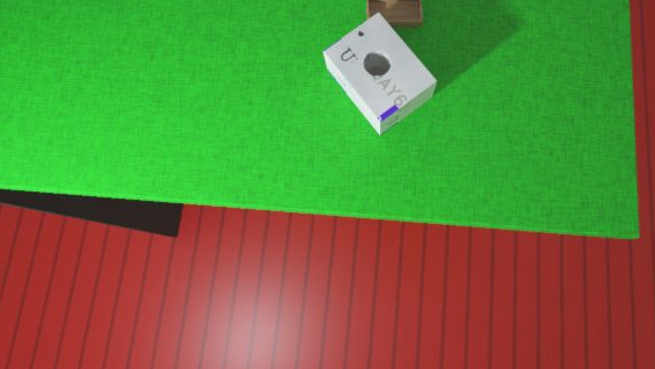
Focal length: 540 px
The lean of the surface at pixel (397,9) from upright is 90°.
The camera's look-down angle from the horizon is 79°.
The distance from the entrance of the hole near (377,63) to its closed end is 1.9 inches.
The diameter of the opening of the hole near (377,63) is 1.2 inches.
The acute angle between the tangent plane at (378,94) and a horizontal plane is 0°.
